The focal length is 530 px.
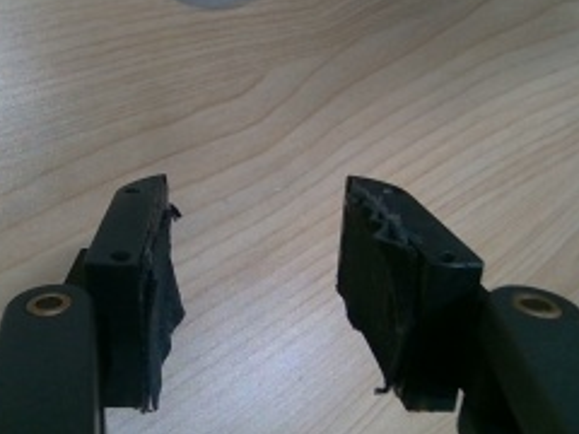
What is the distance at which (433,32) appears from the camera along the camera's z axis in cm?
21.2

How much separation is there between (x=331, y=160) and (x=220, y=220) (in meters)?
0.047

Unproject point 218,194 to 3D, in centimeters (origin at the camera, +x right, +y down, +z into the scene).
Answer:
(-2.1, -0.7, 15.3)

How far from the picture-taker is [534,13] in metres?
0.252

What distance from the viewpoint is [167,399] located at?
0.142 metres

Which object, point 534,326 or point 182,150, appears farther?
point 182,150

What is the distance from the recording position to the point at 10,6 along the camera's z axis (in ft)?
0.390

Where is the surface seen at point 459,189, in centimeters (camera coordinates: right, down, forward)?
(6.5, -1.1, 21.8)

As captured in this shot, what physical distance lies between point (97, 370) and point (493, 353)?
52 millimetres

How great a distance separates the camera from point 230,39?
0.157 meters

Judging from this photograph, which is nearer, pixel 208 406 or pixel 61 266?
pixel 61 266

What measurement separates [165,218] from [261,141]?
0.071 metres

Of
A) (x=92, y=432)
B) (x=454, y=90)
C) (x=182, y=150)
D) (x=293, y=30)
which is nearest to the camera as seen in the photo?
(x=92, y=432)

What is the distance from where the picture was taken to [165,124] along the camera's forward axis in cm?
14.3

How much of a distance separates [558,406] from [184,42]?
0.414 ft

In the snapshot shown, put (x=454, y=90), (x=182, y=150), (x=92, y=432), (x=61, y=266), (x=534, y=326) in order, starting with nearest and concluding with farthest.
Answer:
(x=92, y=432) → (x=534, y=326) → (x=61, y=266) → (x=182, y=150) → (x=454, y=90)

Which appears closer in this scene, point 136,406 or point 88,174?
point 136,406

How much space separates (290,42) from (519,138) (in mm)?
123

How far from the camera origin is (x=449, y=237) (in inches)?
3.47

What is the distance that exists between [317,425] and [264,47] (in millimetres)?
122

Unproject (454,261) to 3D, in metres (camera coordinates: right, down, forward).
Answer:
(0.024, 0.007, 0.082)

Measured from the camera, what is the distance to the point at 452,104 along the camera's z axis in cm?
21.7

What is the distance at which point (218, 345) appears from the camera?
0.499ft
